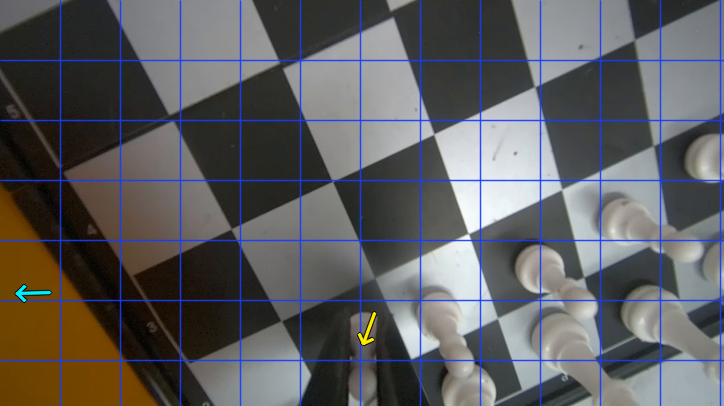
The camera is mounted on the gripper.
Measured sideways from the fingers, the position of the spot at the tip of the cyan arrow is 0.091 meters to the left.
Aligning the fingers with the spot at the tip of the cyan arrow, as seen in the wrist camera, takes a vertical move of 0.024 meters up.
